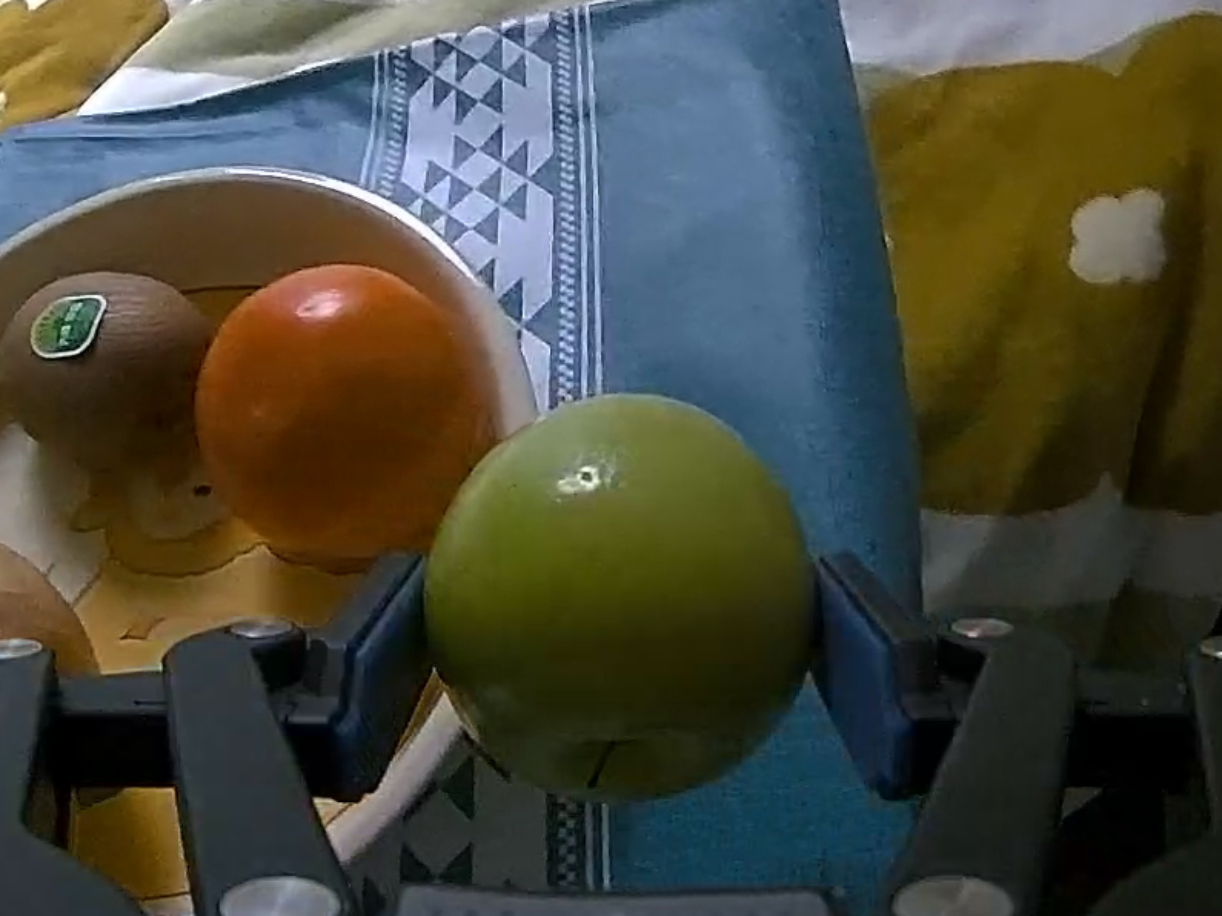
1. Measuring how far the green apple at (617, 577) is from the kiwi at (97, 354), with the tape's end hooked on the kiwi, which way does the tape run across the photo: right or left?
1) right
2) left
1)
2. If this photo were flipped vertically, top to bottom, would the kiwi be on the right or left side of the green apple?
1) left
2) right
1)
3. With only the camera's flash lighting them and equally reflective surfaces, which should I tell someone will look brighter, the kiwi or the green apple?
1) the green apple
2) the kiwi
1)
